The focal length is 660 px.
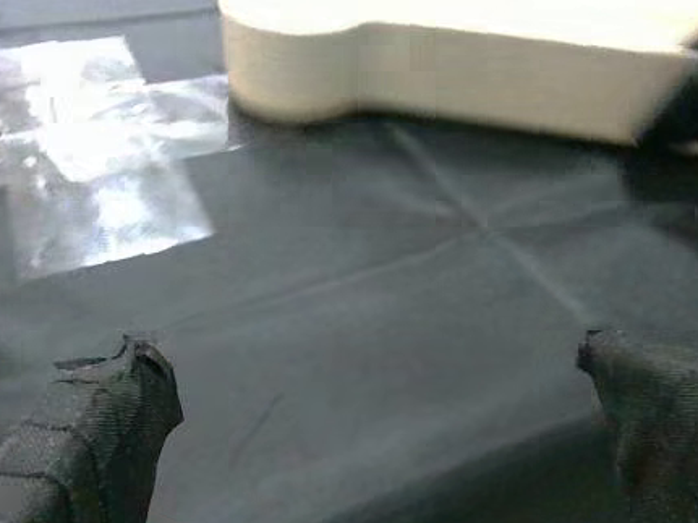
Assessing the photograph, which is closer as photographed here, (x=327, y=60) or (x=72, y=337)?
(x=72, y=337)

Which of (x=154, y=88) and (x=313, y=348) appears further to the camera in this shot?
(x=154, y=88)

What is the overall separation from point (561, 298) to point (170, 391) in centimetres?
12.0

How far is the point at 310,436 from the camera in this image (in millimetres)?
146

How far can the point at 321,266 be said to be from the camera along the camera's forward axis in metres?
0.186

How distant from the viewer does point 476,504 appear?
0.148 m

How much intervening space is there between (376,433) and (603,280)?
89mm

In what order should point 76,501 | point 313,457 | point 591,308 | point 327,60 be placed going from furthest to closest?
point 327,60, point 591,308, point 313,457, point 76,501

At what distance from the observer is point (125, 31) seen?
10.81 inches

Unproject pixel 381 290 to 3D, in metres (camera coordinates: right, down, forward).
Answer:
(0.009, 0.008, 0.181)

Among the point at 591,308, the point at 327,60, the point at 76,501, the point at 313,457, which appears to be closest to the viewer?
the point at 76,501

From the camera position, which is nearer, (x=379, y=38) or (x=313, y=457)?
(x=313, y=457)

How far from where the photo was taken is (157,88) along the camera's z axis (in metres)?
0.247

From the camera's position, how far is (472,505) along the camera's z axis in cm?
14.7

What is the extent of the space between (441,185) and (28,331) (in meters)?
0.134

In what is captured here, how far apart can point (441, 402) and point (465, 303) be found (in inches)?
1.36

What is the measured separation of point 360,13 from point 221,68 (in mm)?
60

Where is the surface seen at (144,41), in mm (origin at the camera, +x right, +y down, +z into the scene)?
(-84, -90, 270)

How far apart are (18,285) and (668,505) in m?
0.155

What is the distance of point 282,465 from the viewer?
13.9 cm

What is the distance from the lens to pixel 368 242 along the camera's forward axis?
196mm

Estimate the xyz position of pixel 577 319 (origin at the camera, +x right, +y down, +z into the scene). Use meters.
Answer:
(0.063, 0.016, 0.181)

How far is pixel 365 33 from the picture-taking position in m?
0.240
